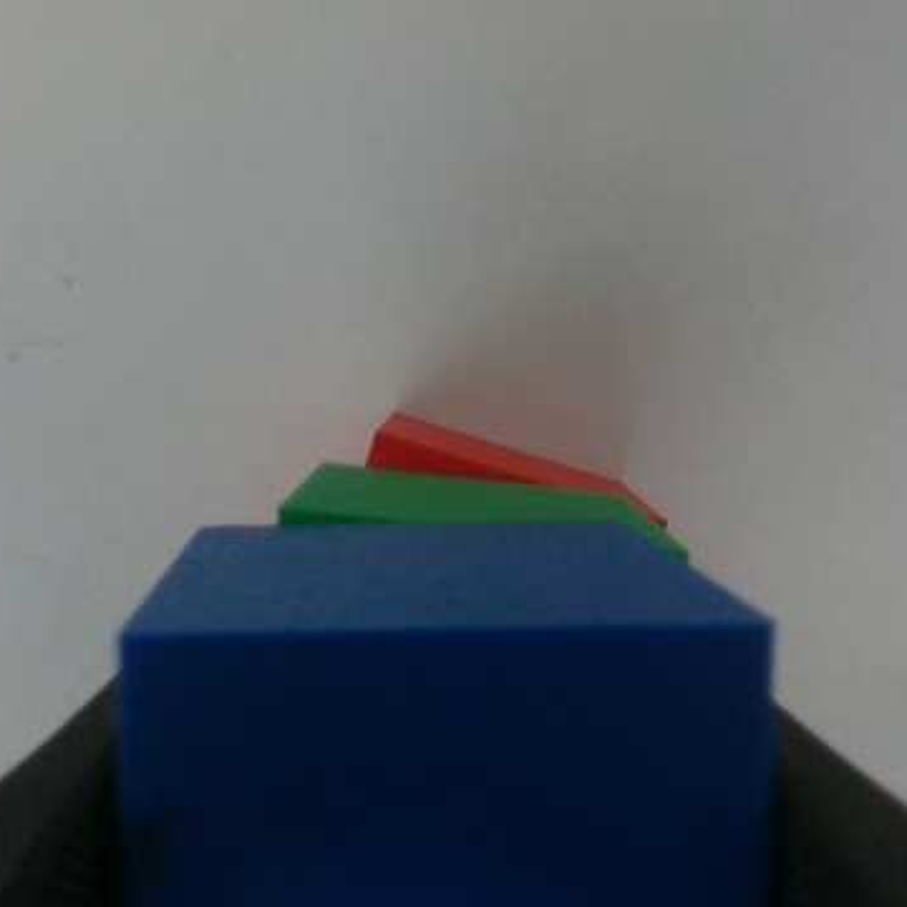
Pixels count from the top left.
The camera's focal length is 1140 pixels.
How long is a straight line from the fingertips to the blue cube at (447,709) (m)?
0.029
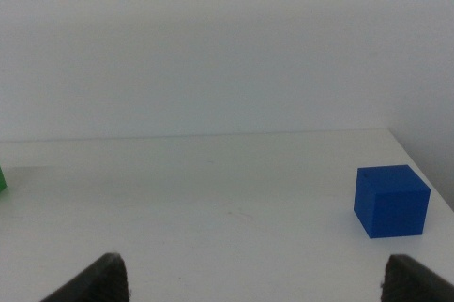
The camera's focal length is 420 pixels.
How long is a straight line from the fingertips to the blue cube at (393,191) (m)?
0.293
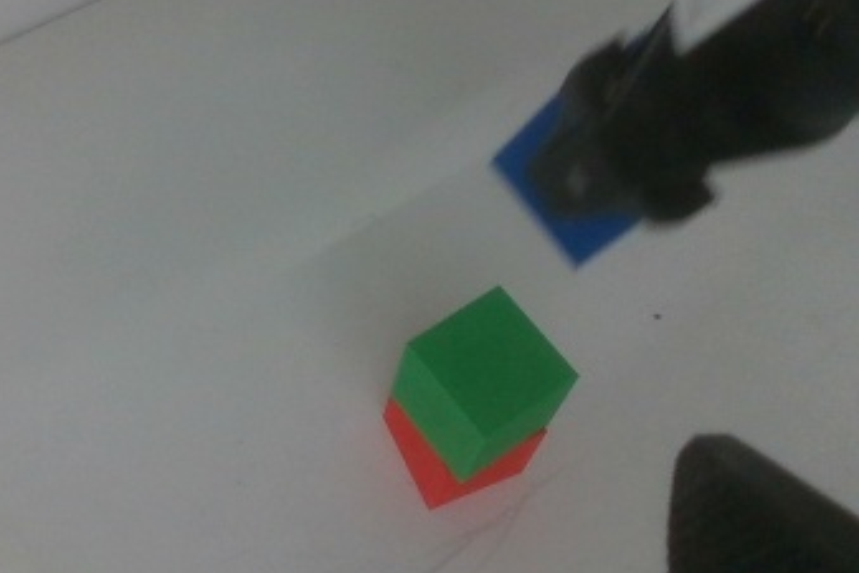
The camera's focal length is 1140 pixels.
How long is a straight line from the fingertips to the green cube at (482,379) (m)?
0.342
